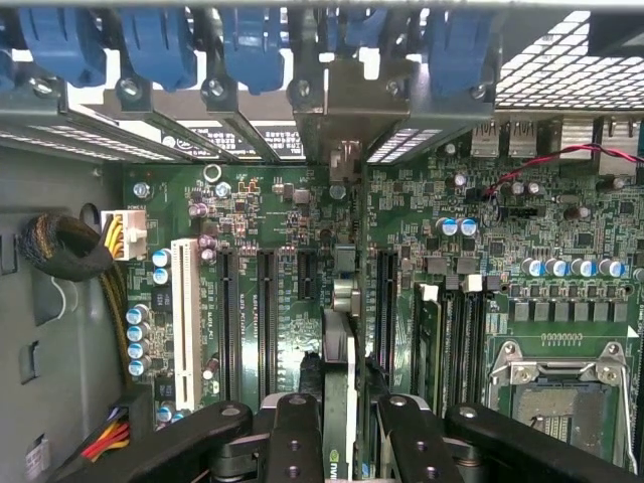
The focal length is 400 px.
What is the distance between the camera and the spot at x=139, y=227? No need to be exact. 20 cm
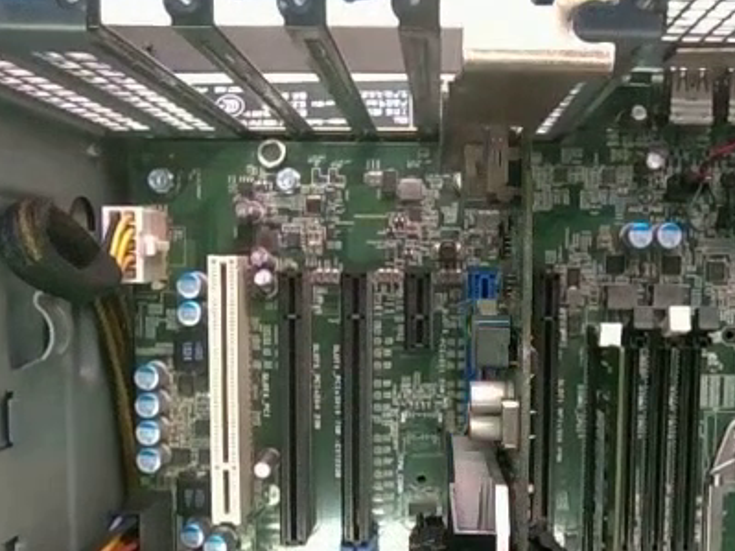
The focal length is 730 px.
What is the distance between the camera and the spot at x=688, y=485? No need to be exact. 23 cm
